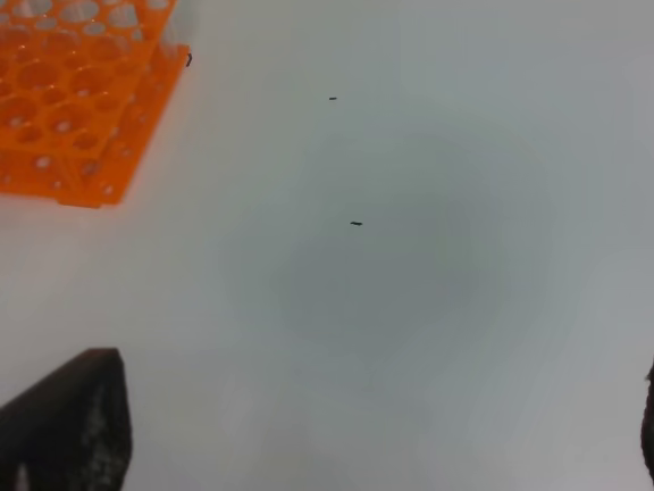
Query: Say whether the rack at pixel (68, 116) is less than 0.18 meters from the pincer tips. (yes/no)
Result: No.
